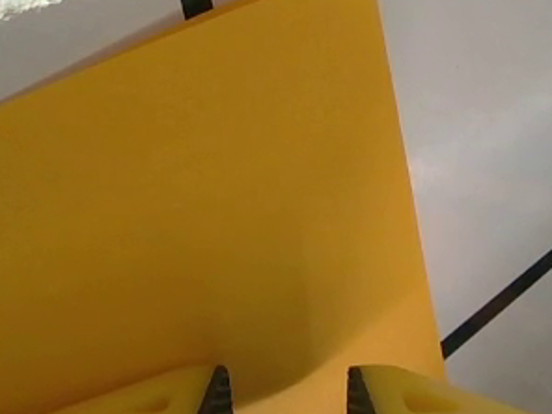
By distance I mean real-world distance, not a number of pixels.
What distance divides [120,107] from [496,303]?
83 millimetres

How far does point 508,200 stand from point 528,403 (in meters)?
0.045

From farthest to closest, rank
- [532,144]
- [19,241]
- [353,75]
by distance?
[532,144]
[353,75]
[19,241]

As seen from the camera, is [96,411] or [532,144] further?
[532,144]

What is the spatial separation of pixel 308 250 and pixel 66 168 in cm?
3.6

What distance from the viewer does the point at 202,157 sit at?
85mm

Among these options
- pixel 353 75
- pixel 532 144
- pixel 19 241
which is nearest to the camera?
pixel 19 241

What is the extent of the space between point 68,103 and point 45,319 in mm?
23

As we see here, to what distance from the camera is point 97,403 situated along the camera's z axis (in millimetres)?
81

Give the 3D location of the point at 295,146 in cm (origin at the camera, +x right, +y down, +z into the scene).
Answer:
(0.2, -0.8, 9.3)

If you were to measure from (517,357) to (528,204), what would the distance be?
0.098 feet

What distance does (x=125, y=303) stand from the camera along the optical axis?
8.4 centimetres

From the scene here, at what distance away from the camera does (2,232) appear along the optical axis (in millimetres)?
74

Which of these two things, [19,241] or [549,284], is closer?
[19,241]

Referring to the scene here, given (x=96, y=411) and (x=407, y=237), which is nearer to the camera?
(x=96, y=411)

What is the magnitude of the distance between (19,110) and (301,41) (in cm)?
3.5

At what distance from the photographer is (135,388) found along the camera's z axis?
0.084 metres

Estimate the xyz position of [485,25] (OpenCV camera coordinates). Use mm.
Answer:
(33, -29, 114)

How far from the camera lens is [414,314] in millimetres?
117

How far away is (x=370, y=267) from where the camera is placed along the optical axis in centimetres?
10.8

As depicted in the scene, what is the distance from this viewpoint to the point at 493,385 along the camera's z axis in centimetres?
13.8

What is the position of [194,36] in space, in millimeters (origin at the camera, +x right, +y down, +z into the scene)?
(-9, -19, 81)

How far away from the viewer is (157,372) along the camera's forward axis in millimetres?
90
